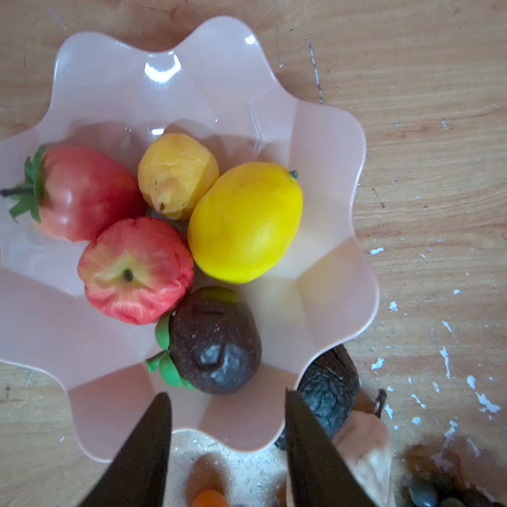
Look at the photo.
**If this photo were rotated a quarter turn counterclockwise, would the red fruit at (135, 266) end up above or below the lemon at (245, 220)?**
Below.

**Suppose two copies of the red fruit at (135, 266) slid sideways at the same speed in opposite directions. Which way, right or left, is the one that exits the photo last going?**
Right.

